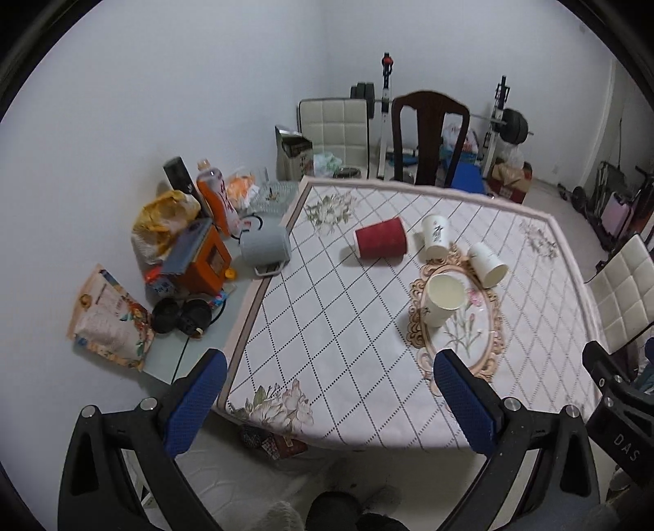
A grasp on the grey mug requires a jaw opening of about 4.3 inches.
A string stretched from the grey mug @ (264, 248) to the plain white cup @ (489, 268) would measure 18.8 inches.
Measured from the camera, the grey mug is 20.5 inches away.
